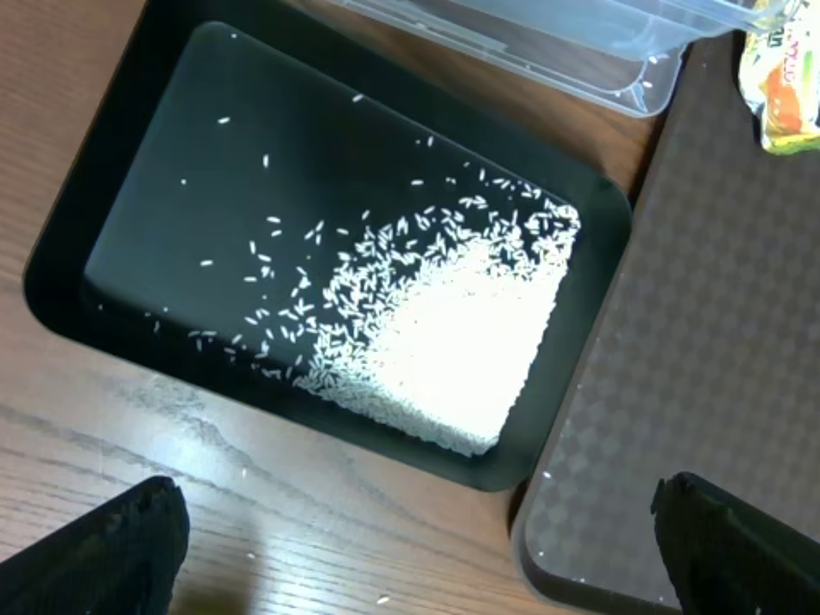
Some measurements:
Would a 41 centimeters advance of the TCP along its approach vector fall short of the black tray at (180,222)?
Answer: nope
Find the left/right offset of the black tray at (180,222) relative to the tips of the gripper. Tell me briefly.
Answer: Something like 12.8 centimeters left.
